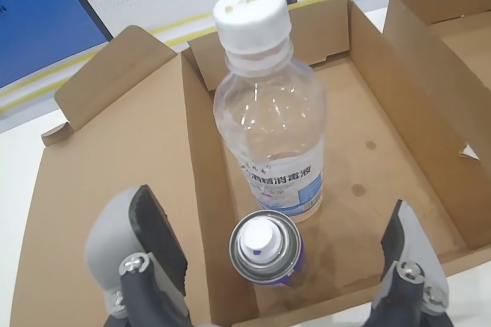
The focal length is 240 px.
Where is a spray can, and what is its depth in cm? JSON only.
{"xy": [267, 254], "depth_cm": 12.5}
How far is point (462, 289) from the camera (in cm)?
19.2
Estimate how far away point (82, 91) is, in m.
0.303
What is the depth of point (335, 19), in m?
0.292
